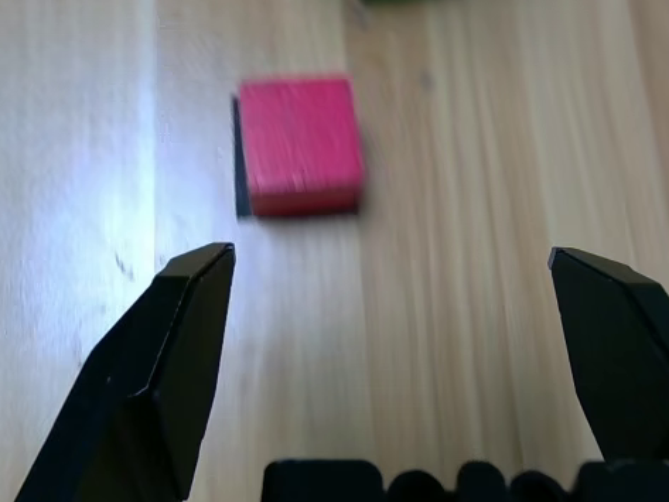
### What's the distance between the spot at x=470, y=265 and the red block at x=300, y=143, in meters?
0.088

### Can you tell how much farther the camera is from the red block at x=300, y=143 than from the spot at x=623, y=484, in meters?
0.135

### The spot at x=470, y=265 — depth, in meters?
0.230

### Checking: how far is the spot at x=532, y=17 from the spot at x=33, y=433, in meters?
0.271

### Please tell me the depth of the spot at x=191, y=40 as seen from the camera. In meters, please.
0.238

